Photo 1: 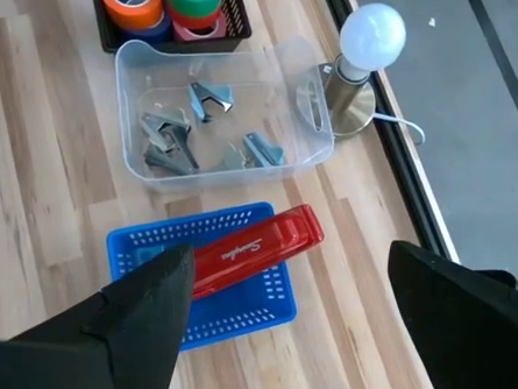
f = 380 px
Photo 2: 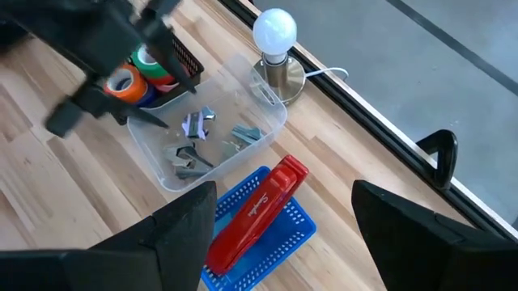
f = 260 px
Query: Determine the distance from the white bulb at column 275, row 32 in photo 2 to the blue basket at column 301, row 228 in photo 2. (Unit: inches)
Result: 10.3 inches
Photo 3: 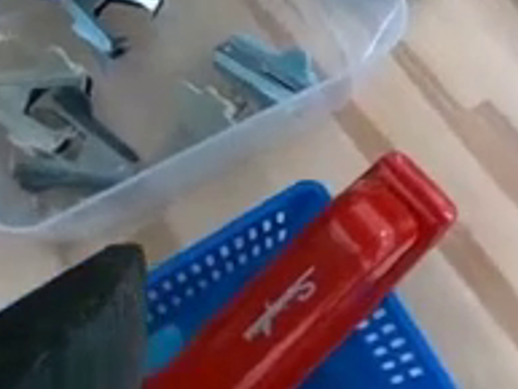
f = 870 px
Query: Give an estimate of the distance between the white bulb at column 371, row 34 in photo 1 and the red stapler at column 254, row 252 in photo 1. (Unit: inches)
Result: 8.5 inches
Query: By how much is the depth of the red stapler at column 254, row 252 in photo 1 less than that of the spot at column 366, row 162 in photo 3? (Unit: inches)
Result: 5.0 inches
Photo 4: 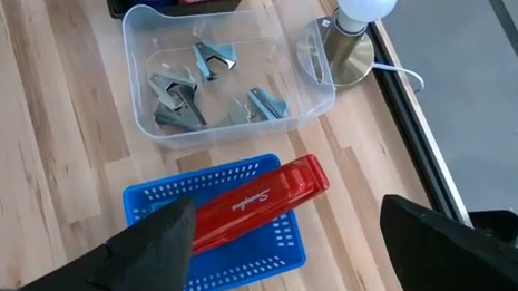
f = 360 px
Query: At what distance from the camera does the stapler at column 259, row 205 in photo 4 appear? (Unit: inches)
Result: 11.9 inches
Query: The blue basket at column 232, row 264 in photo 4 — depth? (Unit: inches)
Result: 14.9 inches
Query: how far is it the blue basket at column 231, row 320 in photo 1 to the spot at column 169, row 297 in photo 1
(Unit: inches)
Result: 11.8 inches
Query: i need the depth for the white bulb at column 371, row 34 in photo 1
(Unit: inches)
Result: 13.0 inches
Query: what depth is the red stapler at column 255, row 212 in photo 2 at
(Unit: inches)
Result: 12.1 inches
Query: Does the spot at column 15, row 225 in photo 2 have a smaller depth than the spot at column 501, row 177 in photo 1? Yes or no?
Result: Yes
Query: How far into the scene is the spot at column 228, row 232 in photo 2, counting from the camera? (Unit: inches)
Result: 12.7 inches
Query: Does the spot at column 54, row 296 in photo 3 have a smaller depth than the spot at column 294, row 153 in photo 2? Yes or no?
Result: Yes
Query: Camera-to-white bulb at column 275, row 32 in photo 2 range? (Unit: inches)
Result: 13.2 inches
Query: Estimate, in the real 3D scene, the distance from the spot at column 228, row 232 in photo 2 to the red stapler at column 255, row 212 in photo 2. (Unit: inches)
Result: 1.8 inches
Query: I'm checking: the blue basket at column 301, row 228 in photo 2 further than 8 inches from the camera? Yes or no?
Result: Yes
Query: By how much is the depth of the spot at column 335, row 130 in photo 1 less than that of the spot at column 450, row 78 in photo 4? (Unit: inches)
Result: 41.4 inches
